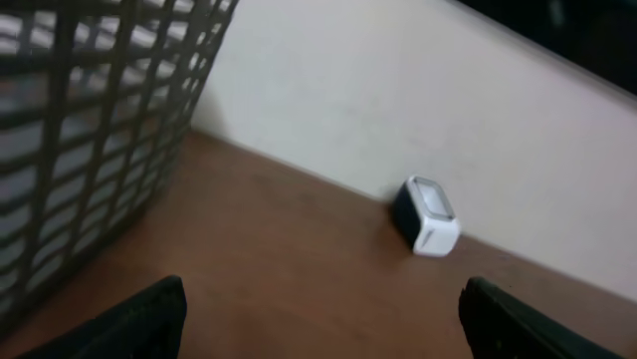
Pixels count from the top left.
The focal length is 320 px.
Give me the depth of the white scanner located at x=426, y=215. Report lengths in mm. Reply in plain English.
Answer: Maybe 527 mm.
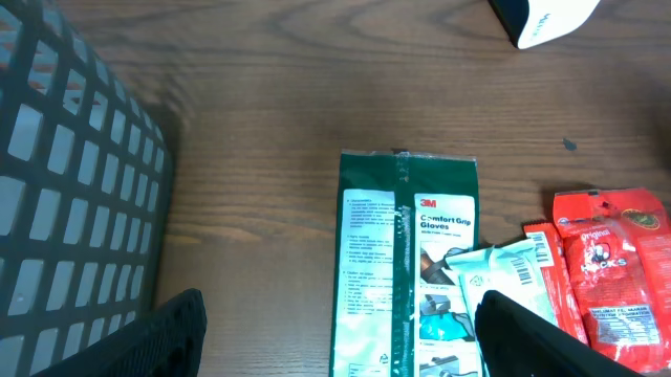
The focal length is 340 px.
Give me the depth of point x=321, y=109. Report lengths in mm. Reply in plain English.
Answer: Maybe 374 mm.
